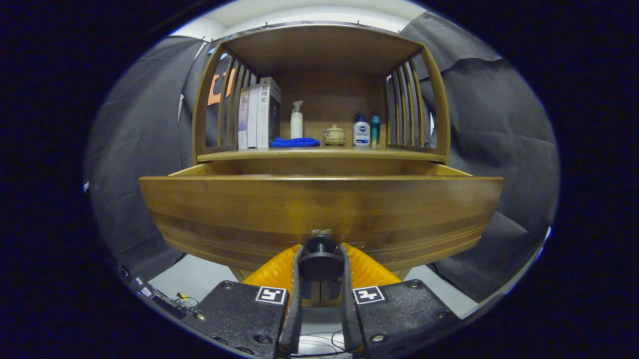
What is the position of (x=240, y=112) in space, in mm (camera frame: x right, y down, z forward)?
(-258, -247, 406)

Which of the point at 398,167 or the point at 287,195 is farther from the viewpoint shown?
the point at 398,167

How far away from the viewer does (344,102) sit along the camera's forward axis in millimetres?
547

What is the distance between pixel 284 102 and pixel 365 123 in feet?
1.059

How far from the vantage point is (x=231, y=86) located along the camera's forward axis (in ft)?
1.099

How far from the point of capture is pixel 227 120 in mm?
370

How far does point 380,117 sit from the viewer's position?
564mm

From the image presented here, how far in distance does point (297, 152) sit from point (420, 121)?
33.4 centimetres

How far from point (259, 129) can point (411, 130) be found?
0.447 metres

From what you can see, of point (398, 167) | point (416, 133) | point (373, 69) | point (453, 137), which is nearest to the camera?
point (398, 167)

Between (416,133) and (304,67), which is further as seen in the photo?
(304,67)

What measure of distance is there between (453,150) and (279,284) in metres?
0.955

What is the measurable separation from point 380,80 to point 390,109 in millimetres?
179

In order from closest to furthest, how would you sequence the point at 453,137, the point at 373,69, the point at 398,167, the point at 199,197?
the point at 199,197
the point at 398,167
the point at 373,69
the point at 453,137

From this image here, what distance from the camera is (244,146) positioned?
441mm

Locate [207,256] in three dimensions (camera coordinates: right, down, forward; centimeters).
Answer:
(-15.1, 11.1, 14.4)

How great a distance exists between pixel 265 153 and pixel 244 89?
1.134 feet

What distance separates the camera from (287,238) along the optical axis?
0.451ft

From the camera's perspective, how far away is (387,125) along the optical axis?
565 mm

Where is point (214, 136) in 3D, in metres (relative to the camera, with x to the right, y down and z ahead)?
(-0.700, -0.331, 0.810)

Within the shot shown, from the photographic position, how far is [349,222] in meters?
0.135

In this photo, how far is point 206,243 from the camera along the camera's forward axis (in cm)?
14.2
